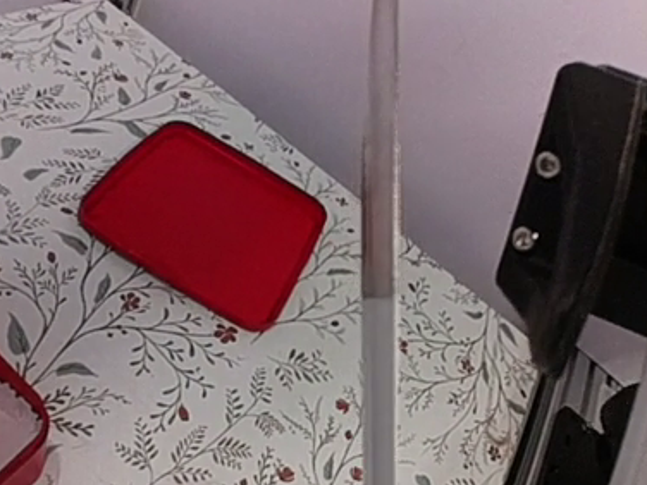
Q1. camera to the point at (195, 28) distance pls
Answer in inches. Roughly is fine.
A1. 28 in

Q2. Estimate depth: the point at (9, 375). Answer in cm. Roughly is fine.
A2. 28 cm

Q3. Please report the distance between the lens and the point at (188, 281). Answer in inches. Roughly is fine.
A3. 18 in

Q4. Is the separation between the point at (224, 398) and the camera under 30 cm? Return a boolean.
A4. False

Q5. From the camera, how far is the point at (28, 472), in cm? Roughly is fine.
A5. 27 cm

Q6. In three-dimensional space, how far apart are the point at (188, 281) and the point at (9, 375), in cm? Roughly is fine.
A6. 18 cm

